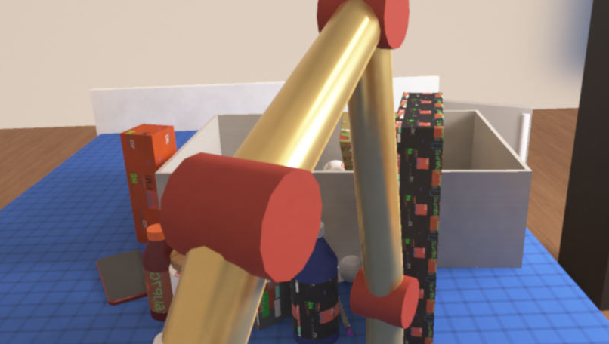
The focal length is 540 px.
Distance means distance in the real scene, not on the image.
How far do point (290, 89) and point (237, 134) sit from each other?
956mm

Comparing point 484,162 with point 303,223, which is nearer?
point 303,223

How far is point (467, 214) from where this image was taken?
0.857 metres

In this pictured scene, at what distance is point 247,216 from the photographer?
9.19 inches

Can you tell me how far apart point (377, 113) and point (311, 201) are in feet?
0.714

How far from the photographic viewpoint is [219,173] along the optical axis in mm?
252

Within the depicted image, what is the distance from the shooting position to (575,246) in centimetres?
243.7

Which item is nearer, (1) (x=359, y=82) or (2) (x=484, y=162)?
(1) (x=359, y=82)

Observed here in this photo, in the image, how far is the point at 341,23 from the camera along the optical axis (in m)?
0.385

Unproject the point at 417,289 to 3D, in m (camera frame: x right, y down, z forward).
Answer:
(0.124, 0.129, 0.590)

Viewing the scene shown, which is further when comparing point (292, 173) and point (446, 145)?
point (446, 145)

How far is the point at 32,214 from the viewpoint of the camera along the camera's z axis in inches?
46.17

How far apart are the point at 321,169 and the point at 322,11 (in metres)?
0.849

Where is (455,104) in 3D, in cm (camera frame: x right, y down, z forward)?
(64.4, -28.9, 228.1)

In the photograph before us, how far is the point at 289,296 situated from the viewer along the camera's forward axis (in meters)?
0.768

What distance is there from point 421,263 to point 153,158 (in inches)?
20.51

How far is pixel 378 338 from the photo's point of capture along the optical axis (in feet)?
1.923
